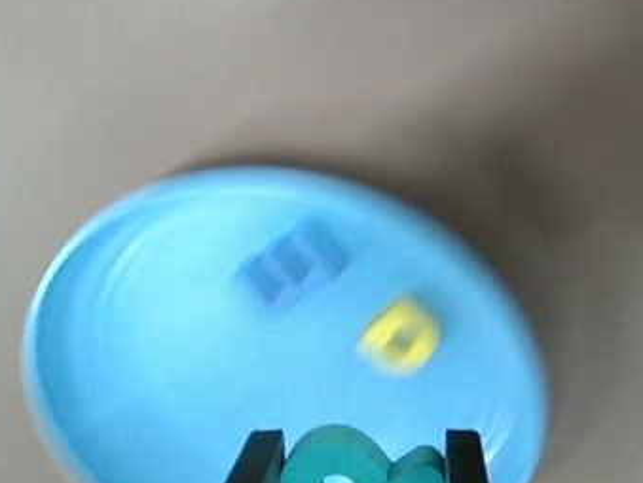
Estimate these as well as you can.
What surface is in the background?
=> A plain greyish-brown surface
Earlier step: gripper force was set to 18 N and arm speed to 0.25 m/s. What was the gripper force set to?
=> The gripper force was set to 18 N.
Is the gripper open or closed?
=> Partly open, around an object
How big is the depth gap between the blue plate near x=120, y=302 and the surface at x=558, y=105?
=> ~0.063 m
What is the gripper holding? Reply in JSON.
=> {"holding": "teal rounded object with a hole"}
